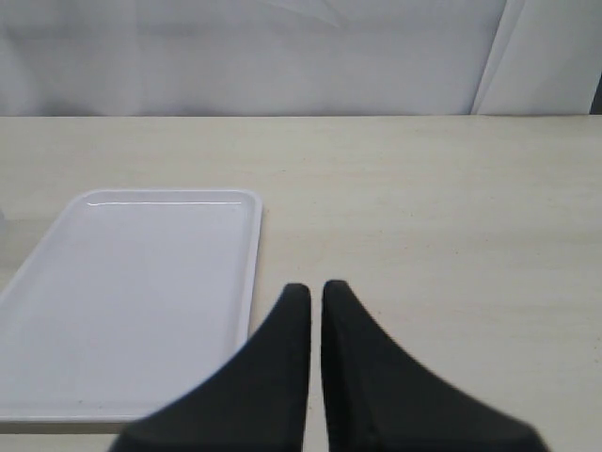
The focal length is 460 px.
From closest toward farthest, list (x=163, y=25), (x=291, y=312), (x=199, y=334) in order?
(x=291, y=312), (x=199, y=334), (x=163, y=25)

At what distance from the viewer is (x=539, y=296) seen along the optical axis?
358 millimetres

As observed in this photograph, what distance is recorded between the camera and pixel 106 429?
0.274 meters

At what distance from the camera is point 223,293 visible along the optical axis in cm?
36.0

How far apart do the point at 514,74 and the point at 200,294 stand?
0.483 metres

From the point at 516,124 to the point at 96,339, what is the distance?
0.551 metres

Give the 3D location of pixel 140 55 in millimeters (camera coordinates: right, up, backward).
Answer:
(-202, 193, -592)

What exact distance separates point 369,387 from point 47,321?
336 millimetres

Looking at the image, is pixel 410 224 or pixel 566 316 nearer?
pixel 566 316

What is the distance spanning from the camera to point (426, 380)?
0.071m

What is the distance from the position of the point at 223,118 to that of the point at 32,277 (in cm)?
32.5

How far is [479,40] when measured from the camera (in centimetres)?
57.4

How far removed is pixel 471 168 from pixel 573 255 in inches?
6.02

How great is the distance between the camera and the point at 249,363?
0.076 m

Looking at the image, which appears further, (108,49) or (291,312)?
(108,49)

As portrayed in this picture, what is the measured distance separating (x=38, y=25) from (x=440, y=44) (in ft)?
1.626

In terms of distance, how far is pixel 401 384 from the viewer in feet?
0.227

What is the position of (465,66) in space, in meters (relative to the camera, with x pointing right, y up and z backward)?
(0.210, 0.179, -0.592)

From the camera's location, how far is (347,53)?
1.921 feet

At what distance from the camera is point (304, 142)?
0.568m

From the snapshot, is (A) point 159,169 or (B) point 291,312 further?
(A) point 159,169

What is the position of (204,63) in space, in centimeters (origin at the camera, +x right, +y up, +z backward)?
(-12.2, 18.4, -59.6)

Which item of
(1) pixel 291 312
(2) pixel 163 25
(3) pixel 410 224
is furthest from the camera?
(2) pixel 163 25
